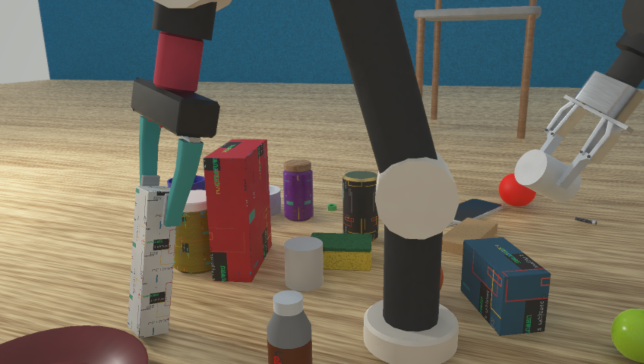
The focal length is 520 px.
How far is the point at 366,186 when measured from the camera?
916mm

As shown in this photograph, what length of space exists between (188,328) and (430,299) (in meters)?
0.314

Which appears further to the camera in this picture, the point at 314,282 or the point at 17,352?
the point at 314,282

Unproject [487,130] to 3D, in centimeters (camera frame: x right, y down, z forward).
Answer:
(66.2, -20.8, 208.2)

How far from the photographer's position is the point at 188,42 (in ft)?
1.853

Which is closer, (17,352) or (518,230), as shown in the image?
(17,352)

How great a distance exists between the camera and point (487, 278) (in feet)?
2.199

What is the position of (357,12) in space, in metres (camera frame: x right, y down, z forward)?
(0.035, -0.167, 0.512)

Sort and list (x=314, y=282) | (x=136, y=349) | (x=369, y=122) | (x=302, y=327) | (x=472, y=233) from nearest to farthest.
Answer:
(x=302, y=327)
(x=369, y=122)
(x=136, y=349)
(x=314, y=282)
(x=472, y=233)

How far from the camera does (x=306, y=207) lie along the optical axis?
3.470 ft

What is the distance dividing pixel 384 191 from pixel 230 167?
29.2cm

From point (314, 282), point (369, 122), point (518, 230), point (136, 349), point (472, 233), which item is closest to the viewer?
point (369, 122)

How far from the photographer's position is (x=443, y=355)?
586 millimetres

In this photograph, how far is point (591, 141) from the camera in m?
0.728

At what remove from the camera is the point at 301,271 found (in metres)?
0.762

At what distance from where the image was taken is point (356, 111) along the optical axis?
2664 mm

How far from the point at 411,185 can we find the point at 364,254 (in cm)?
31.1

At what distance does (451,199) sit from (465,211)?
580 mm

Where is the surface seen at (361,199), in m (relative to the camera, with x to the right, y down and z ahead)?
(0.069, 0.032, 0.921)

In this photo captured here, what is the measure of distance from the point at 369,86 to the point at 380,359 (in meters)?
0.310

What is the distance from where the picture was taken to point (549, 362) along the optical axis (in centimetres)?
59.4

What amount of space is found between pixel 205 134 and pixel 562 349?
485 mm

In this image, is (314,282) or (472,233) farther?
(472,233)
